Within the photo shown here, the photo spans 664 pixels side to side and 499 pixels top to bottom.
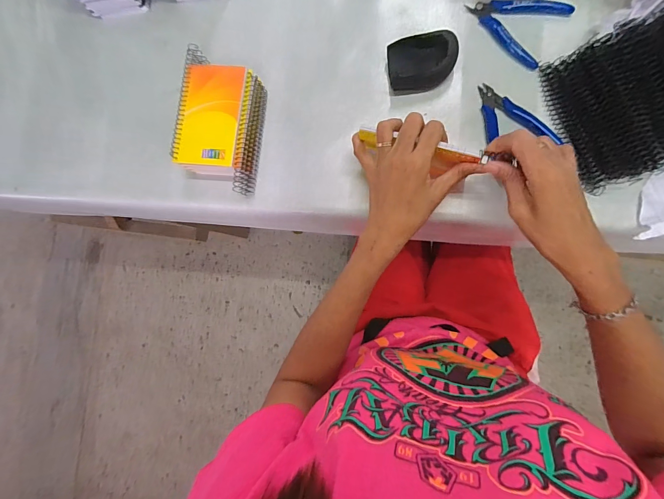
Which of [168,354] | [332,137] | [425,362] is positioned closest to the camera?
[425,362]

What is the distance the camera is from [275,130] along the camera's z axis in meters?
0.450

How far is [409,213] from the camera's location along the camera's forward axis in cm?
34.9

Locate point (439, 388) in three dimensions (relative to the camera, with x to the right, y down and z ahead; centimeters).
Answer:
(9.6, 12.4, 29.3)

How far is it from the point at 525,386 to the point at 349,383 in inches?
6.11

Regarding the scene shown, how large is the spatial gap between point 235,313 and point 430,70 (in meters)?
1.053

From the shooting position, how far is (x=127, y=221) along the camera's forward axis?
3.427ft

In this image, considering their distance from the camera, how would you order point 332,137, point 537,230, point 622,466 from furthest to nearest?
point 332,137 → point 537,230 → point 622,466

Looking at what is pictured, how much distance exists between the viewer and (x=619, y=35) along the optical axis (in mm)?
358

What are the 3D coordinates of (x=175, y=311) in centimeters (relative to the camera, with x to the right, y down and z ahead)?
(-59.0, 23.2, 123.5)

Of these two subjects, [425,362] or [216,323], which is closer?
[425,362]

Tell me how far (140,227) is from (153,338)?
17.25 inches

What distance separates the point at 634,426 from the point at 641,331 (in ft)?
0.305

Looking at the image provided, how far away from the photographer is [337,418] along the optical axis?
0.890ft

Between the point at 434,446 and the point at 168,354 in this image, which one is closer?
the point at 434,446

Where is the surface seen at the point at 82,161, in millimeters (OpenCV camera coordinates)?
(-367, -129, 483)

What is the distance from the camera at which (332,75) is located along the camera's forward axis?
1.480ft

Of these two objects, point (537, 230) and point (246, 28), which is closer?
point (537, 230)

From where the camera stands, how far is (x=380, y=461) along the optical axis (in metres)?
0.223

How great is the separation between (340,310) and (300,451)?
0.491ft

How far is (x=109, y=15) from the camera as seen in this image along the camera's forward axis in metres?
0.493

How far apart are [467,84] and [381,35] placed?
134mm

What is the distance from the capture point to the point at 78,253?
4.145 ft
